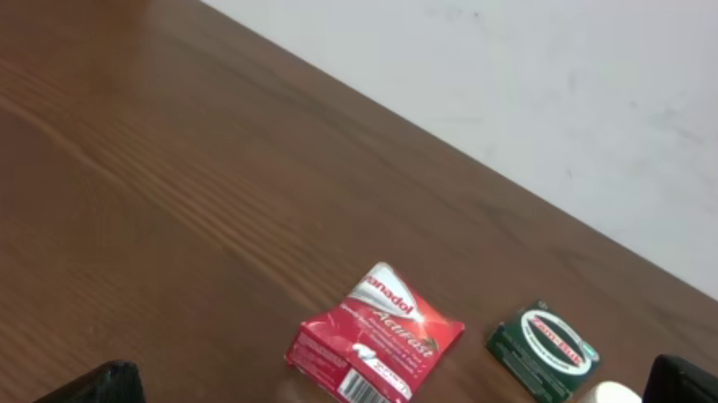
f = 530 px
<question>Is the width of the red sachet at 377,348 larger than 3 cm? True or false?</question>
<answer>true</answer>
<question>right or left: where does the red sachet at 377,348 have to go to get to the green sachet at 544,351?</question>
<answer>right</answer>
